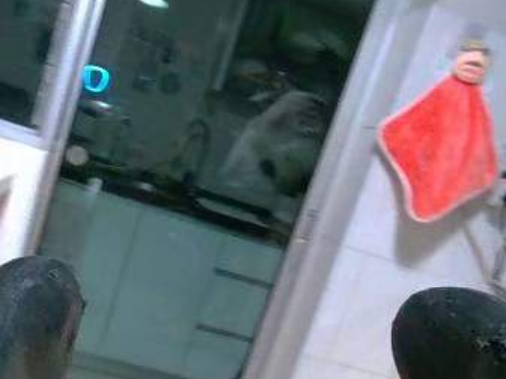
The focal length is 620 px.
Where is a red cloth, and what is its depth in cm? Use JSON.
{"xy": [438, 143], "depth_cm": 111.7}
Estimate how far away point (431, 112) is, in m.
1.124
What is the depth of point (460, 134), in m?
1.110
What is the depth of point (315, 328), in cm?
124.0
